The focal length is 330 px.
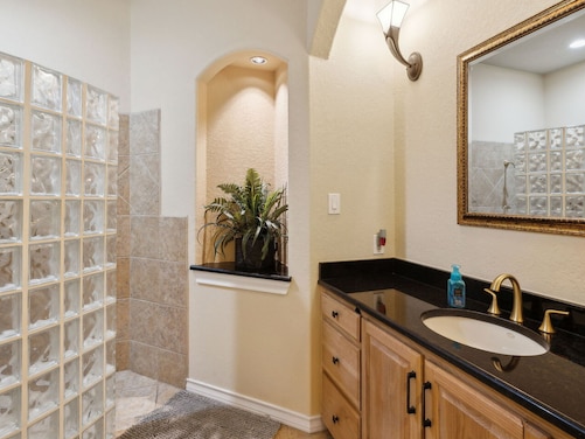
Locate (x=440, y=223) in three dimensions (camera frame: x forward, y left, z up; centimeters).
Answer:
(176, -79, -2)

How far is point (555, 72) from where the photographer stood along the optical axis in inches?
47.3

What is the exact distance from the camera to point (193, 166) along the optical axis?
7.56ft

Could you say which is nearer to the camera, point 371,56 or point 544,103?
point 544,103

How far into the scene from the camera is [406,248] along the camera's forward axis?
200 centimetres

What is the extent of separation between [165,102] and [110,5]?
36.7 inches

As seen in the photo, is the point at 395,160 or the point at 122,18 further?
the point at 122,18

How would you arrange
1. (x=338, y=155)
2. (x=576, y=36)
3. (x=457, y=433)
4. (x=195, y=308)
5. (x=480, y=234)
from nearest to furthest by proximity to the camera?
(x=457, y=433) < (x=576, y=36) < (x=480, y=234) < (x=338, y=155) < (x=195, y=308)

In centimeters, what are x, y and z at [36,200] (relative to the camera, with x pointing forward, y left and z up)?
(137, 103, 8)

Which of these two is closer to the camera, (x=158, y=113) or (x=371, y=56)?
(x=371, y=56)

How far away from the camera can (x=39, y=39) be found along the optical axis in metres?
2.38

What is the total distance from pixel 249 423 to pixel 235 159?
176cm

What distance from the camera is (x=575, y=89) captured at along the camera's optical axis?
1.14 m

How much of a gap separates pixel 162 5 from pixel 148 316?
229 centimetres

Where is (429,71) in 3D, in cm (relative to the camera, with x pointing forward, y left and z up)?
(179, -74, 81)

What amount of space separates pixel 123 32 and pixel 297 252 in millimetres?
2195

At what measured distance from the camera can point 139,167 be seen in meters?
2.52

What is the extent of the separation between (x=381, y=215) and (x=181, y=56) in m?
1.77

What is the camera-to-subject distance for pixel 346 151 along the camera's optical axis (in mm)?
1970

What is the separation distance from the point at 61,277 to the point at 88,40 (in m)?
1.97

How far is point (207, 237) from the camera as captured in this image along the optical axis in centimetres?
238

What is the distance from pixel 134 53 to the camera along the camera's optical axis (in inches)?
101

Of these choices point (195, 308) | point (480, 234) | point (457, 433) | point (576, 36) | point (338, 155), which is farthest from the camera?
point (195, 308)
